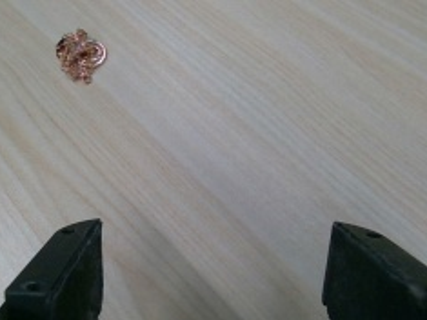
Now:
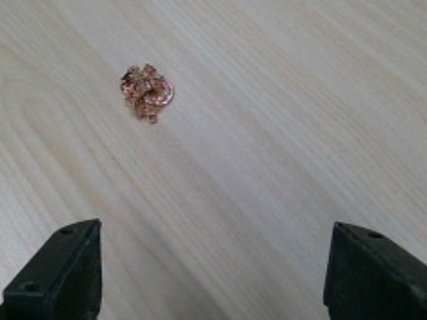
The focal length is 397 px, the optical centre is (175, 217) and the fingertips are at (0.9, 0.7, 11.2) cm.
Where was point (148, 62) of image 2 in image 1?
[79, 27]
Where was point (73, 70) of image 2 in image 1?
[12, 42]
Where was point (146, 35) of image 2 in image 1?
[80, 5]
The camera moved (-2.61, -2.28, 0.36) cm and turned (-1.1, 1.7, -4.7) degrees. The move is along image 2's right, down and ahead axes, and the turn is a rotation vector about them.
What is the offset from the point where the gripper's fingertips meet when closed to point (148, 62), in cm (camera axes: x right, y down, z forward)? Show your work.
In image 1: (79, 27)
Lens distortion: small
Without the rotation = (79, 27) rotated by (1.1, -1.7, 4.7) degrees = (82, 8)
Disparity in x = 82 - 148 = -66 px
Pixels from centre = 82 - 175 = -93 px
Depth = (focal length × move right - pixels from centre × move ahead) / disparity = (397 × (-2.61) - (-93) × 0.36) / (-66) = (-1036.17 - (-33.48)) / (-66) = -1002.69 / (-66) = 15.2 cm
Right of the camera = (x - centre x) × depth / focal length = (148 - 175) × 15.2 / 397 = -1.0 cm
Down from the camera = (y - centre y) × depth / focal length = (62 - 217) × 15.2 / 397 = -5.9 cm
Offset = (right, down, depth) - fingertips = (-1.0, -5.9, 15.2) - (0.9, 0.7, 11.2) = (-1.9, -6.6, 4.0) cm
Would closing now pinch that exact spot? no
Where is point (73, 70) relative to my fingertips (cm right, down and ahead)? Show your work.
In image 1: (12, 42)
Lens distortion: small
Without the rotation = (12, 42) rotated by (1.1, -1.7, 4.7) degrees = (12, 17)
Disparity in x = 12 - 73 = -61 px
Pixels from centre = 12 - 175 = -163 px
Depth = (focal length × move right - pixels from centre × move ahead) / disparity = (397 × (-2.61) - (-163) × 0.36) / (-61) = (-1036.17 - (-58.68)) / (-61) = -977.49 / (-61) = 16.0 cm
Right of the camera = (x - centre x) × depth / focal length = (73 - 175) × 16.0 / 397 = -4.1 cm
Down from the camera = (y - centre y) × depth / focal length = (70 - 217) × 16.0 / 397 = -5.9 cm
Offset = (right, down, depth) - fingertips = (-4.1, -5.9, 16.0) - (0.9, 0.7, 11.2) = (-5.0, -6.6, 4.8) cm
Would closing now pinch that exact spot? no
